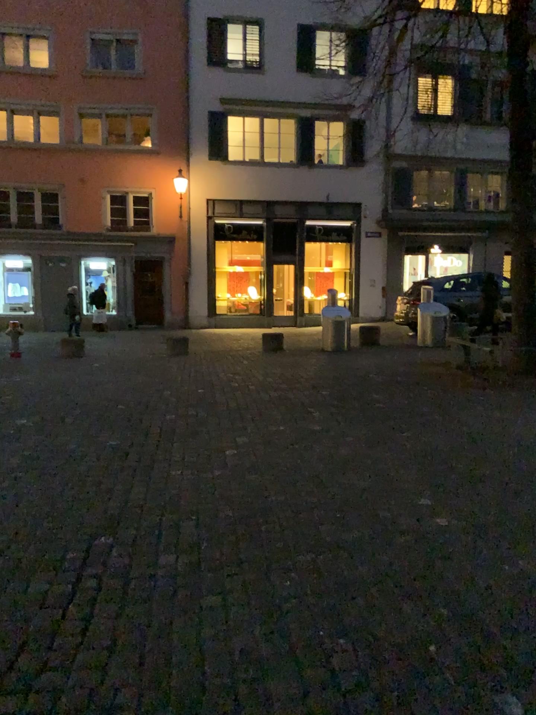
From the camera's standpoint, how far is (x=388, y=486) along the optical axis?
366 centimetres

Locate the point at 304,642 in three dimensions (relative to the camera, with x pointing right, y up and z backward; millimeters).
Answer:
(133, -1036, -2094)

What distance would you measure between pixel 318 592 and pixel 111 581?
883mm

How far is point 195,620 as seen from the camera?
7.34 ft

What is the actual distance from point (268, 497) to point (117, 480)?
1014 mm

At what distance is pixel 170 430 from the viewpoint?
497 centimetres

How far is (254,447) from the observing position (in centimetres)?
453

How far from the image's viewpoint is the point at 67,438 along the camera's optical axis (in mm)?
4719

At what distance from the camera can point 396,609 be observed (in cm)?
230

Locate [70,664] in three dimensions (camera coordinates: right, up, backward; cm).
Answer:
(-66, -106, -198)

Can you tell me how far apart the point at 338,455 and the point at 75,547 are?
6.75ft

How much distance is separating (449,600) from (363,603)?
0.35 meters

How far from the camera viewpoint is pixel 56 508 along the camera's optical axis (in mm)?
3326

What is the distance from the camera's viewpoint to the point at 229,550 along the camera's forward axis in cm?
281

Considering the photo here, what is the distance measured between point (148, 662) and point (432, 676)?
0.94 metres

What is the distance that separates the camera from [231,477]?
3.85 m

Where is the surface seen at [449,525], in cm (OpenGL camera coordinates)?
(95, -91, -308)
